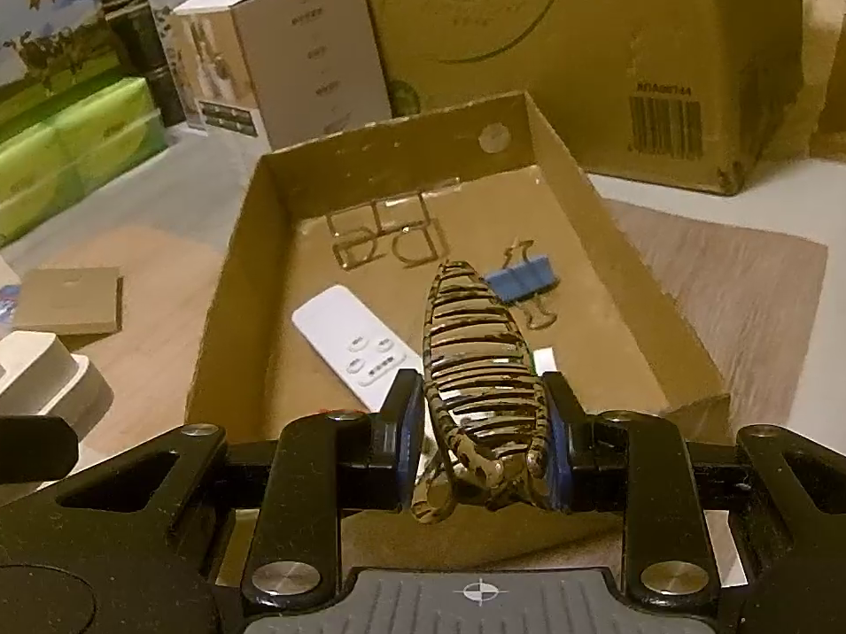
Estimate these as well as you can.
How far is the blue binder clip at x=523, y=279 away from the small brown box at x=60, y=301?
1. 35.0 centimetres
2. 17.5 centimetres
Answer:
1
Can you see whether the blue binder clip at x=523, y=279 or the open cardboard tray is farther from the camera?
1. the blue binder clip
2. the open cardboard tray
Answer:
2
